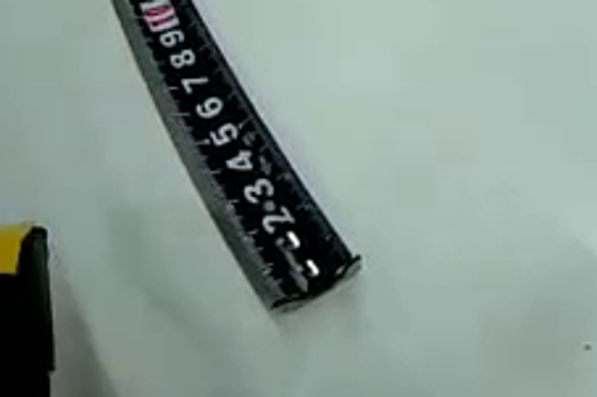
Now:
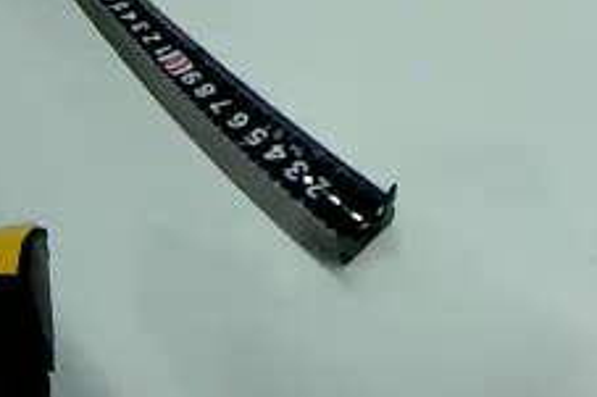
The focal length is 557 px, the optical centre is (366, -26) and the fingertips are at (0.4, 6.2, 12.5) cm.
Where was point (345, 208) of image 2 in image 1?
[302, 255]
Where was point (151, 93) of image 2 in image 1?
[129, 44]
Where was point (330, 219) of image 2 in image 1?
[277, 268]
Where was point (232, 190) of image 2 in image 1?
[193, 190]
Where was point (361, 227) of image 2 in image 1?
[312, 284]
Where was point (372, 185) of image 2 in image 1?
[337, 238]
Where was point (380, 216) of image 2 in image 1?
[338, 275]
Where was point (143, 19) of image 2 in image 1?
out of view
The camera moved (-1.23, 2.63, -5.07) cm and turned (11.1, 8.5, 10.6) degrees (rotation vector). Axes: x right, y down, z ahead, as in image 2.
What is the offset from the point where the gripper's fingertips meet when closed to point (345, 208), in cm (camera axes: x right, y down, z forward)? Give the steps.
Same point in image 1: (302, 255)
Lens distortion: large, but it mostly cancels out here
With the camera's turn undone = (302, 255) rotated by (-11.1, -8.5, -10.6) degrees = (275, 433)
Parallax in y = 433 - 208 = 225 px
Pixels from centre = 433 - (-26) = 459 px
Depth = (focal length · move down - pixels from centre · move ahead) / parallax = (557 · 2.63 - 459 · (-5.07)) / 225 = (1464.91 - (-2327.13)) / 225 = 3792.04 / 225 = 16.9 cm
Right of the camera ≈ -0.7 cm
Down from the camera ≈ 7.5 cm
From the fingertips = (right, down, depth) - fingertips = (-0.7, 7.5, 16.9) - (0.4, 6.2, 12.5) = (-1.1, 1.3, 4.4) cm
Would the fingertips close on that exact spot? no
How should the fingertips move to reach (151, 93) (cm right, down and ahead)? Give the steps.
Same point in image 1: (129, 44)
Lens distortion: large, but it mostly cancels out here
With the camera's turn undone = (129, 44) rotated by (-11.1, -8.5, -10.6) degrees = (38, 226)
Parallax in y = 226 - 93 = 133 px
Pixels from centre = 226 - (-26) = 252 px
Depth = (focal length · move down - pixels from centre · move ahead) / parallax = (557 · 2.63 - 252 · (-5.07)) / 133 = (1464.91 - (-1277.64)) / 133 = 2742.55 / 133 = 20.6 cm
Right of the camera ≈ -8.6 cm
Down from the camera ≈ 4.7 cm
From the fingertips = (right, down, depth) - fingertips = (-8.6, 4.7, 20.6) - (0.4, 6.2, 12.5) = (-9.0, -1.5, 8.1) cm
Would the fingertips close on that exact spot? no
